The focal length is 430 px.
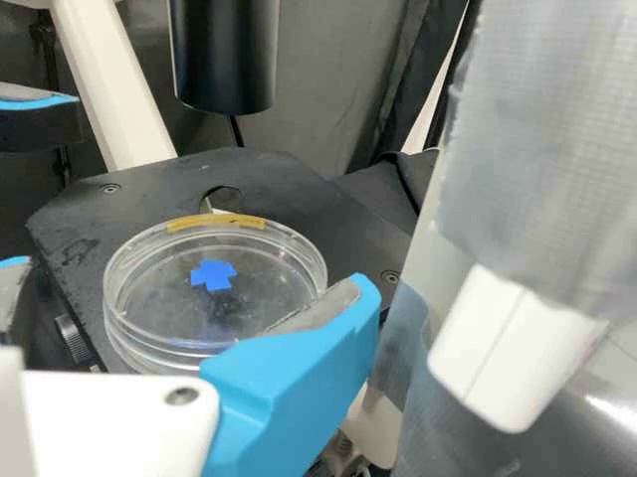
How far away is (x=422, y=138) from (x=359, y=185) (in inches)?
18.69

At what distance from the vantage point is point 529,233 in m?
0.070

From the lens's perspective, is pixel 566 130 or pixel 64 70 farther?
pixel 64 70

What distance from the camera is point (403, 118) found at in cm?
112.5

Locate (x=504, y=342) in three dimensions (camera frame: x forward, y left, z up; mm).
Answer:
(74, -31, -18)

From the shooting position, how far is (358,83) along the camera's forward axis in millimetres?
1024

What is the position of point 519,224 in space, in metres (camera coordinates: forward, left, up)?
(0.071, -0.032, 0.002)

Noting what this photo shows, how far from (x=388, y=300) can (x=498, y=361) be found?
155 millimetres

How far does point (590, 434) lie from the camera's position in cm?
8.6

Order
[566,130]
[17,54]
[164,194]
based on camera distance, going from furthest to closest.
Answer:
[17,54] > [164,194] > [566,130]

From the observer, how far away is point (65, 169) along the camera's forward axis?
2.958ft

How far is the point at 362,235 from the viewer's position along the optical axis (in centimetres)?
27.2

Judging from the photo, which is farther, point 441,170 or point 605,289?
point 441,170

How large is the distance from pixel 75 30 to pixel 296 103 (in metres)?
0.712

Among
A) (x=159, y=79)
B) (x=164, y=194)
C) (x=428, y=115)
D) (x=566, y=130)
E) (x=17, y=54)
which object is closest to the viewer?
(x=566, y=130)

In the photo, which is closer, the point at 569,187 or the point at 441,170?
the point at 569,187

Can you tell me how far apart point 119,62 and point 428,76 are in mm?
892

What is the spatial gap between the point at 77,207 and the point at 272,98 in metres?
0.139

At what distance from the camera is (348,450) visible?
0.239 metres

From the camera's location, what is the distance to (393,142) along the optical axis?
45.80 inches

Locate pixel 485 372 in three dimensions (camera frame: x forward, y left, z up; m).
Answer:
(0.076, -0.028, -0.023)

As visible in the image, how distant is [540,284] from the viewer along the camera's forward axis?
0.227 feet

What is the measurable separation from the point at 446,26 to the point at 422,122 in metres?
0.230
